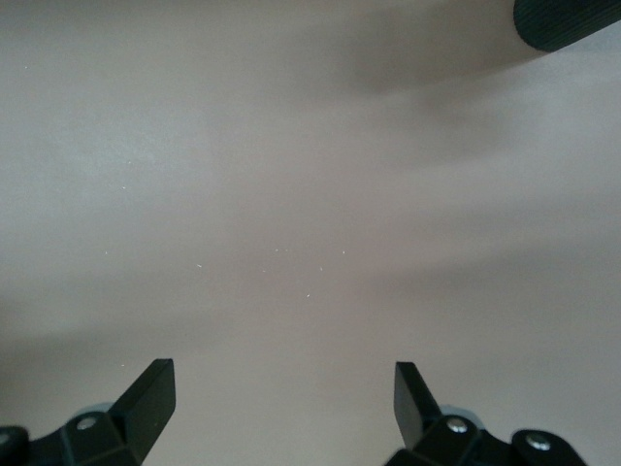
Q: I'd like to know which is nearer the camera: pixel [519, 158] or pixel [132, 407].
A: pixel [132, 407]
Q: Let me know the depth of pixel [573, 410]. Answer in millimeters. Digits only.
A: 550
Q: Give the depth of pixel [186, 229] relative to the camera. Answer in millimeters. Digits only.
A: 507
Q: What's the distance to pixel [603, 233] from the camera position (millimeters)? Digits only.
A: 497
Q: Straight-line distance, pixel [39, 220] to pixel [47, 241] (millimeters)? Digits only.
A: 29
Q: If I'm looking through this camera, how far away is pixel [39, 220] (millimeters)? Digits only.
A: 507
